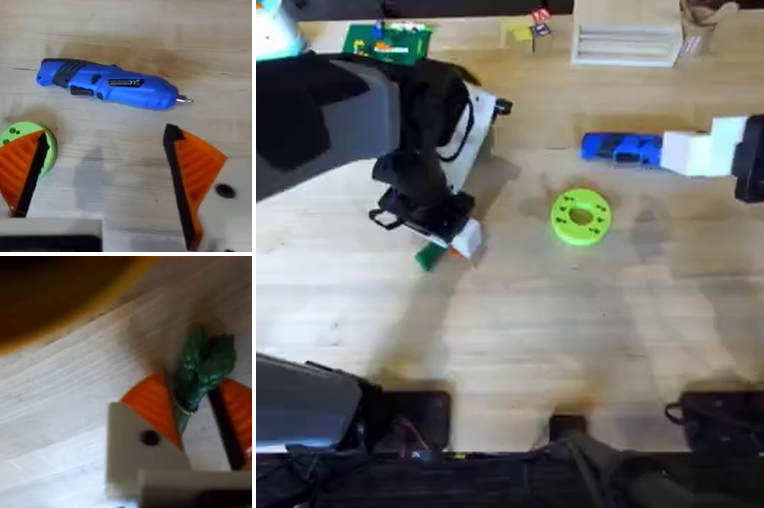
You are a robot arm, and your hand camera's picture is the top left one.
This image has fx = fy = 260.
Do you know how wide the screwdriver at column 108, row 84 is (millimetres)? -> About 52 mm.
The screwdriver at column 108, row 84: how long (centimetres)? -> About 22.4 cm.
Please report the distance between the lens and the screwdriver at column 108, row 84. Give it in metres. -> About 0.362 m.
